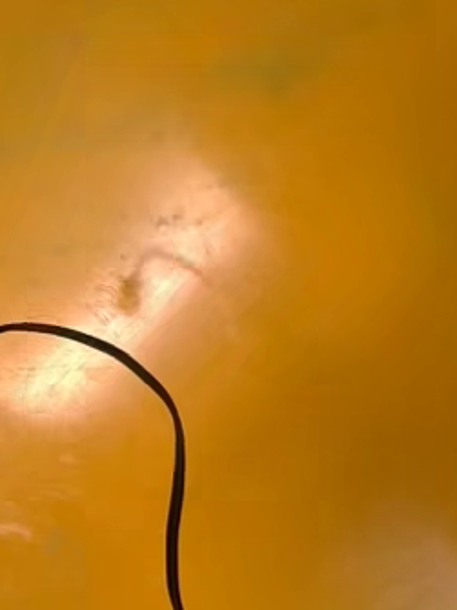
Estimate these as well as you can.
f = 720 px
Question: What's the depth of the bin floor at (456, 168) in this frame, in mm? Return JSON.
Answer: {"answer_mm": 116}

Question: Who's farther from the camera here, point (264, 13) or point (197, 481)? Return JSON.
Answer: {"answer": "point (197, 481)"}

Question: what is distance of point (275, 414) to the camera
In mm, please. Return JSON.
Answer: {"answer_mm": 131}

Question: Depth order question: does point (51, 516) come after point (419, 290) going away from the camera? Return JSON.
Answer: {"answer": true}

Question: i need the depth for point (446, 28)
In mm, please. Return JSON.
Answer: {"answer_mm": 112}

Question: Camera-to-point (99, 33) range, in mm? Return JSON.
Answer: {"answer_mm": 121}

